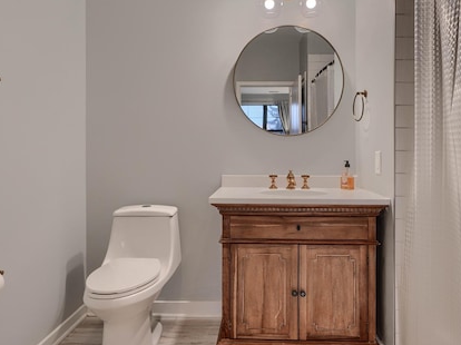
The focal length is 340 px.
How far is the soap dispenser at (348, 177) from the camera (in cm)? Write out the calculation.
Edge pixels: (347, 160), (347, 189)
Real span ≈ 19.1 cm
Span in pixels = 189 - 160 = 29 px
Distance = focal length * real span / span in pixels = 340 * 19.1 / 29 = 223.9 cm
